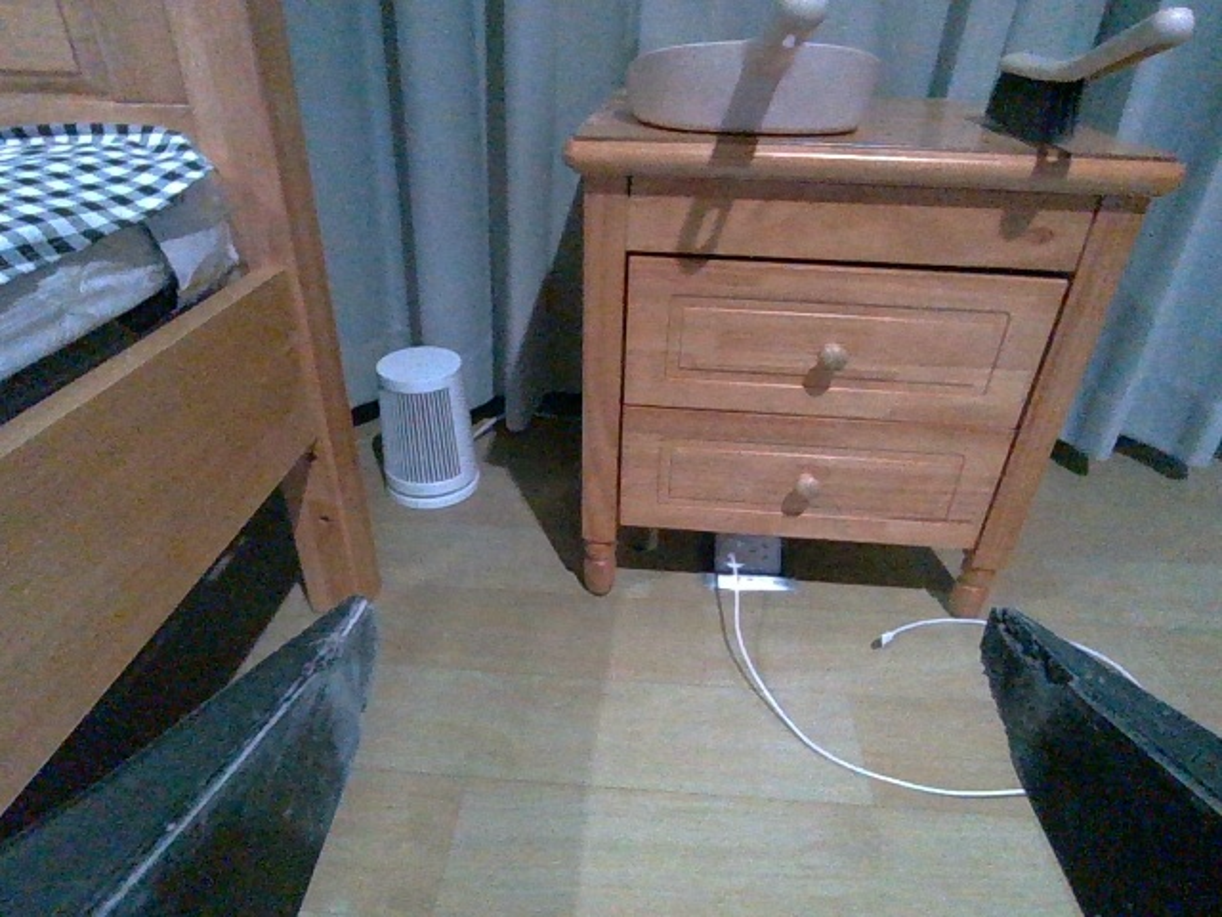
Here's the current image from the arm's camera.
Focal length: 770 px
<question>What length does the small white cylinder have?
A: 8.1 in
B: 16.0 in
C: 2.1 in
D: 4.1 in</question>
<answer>A: 8.1 in</answer>
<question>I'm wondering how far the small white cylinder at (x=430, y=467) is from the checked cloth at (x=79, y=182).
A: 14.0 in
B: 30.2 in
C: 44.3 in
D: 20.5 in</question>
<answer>D: 20.5 in</answer>
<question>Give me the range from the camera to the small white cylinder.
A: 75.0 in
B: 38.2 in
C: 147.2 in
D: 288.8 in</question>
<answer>B: 38.2 in</answer>
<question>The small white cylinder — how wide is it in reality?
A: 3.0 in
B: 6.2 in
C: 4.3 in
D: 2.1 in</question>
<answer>C: 4.3 in</answer>
